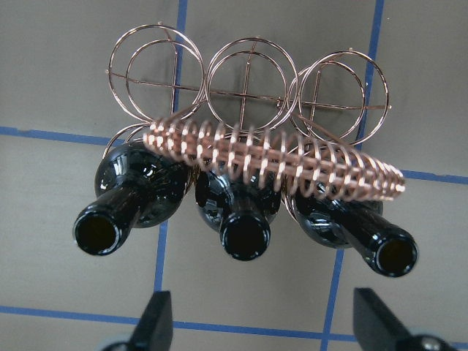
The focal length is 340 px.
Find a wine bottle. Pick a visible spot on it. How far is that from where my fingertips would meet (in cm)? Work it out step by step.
Where the fingertips would meet: at (260, 298), depth: about 16.0 cm
Wine bottle: at (140, 186), depth: about 24.5 cm
Forward = object depth - fingertip depth = 24.5 - 16.0 = 8.5 cm
Right of the fingertips: about -8.0 cm
Down from the fingertips: about -5.0 cm
Distance = sqrt(forward^2 + right^2 + down^2) = sqrt(8.5^2 + (-8.0)^2 + (-5.0)^2) = 12.7 cm
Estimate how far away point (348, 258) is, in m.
0.462
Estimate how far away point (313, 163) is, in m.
0.115
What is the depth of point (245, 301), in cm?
46.5
